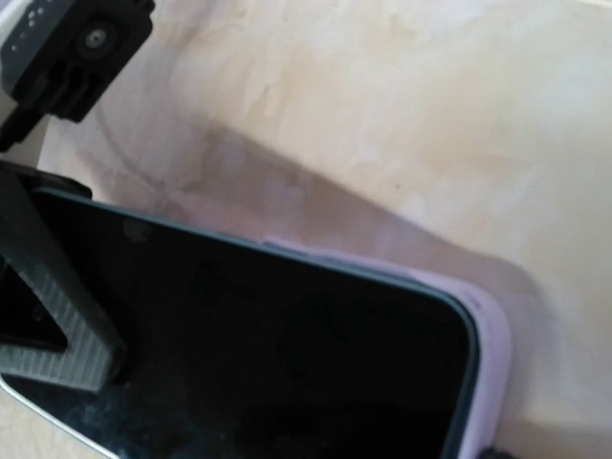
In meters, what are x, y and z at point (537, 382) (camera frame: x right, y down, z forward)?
(0.048, 0.031, 0.090)

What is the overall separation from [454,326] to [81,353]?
0.317 feet

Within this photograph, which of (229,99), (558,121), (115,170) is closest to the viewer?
(558,121)

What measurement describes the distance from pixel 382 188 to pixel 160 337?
0.229 feet

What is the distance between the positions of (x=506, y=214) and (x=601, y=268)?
0.023 meters

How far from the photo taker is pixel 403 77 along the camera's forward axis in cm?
12.2

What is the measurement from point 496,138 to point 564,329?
4.4 cm

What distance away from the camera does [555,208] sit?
9.3 centimetres

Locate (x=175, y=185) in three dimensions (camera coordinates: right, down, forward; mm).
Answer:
(-51, -18, 192)

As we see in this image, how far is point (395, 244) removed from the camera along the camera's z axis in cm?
11.9

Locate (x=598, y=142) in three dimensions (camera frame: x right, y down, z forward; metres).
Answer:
(0.059, -0.017, 0.088)

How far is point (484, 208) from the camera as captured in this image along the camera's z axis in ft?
0.340

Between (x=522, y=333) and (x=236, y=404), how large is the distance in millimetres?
67

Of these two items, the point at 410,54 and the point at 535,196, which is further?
the point at 410,54

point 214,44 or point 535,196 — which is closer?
point 535,196

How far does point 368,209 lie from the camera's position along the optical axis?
0.411 ft

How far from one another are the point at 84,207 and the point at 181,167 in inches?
2.21

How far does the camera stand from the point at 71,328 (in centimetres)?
12.6

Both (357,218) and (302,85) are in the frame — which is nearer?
(357,218)

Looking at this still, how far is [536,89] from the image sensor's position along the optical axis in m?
0.098

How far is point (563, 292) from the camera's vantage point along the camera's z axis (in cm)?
8.9

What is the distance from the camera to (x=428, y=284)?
0.110 meters

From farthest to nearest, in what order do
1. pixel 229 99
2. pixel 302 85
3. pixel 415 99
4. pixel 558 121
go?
pixel 229 99, pixel 302 85, pixel 415 99, pixel 558 121
